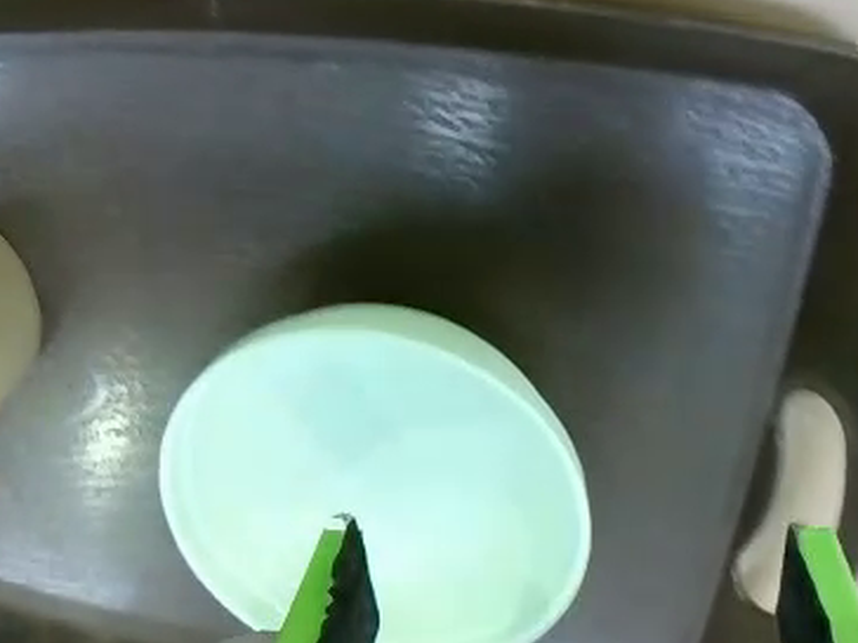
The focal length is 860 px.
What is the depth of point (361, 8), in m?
0.196
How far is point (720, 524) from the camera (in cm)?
28.1
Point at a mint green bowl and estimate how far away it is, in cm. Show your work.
Location: (375, 484)
Endpoints: (176, 407), (585, 565)
Size in the image = sqrt((585 - 176)**2 + (565 - 407)**2) = 438 px
Actual size ~ 11.2 cm
Depth = focal length * actual size / size in the image = 860 * 11.2 / 438 = 22.0 cm
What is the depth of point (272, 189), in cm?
23.1
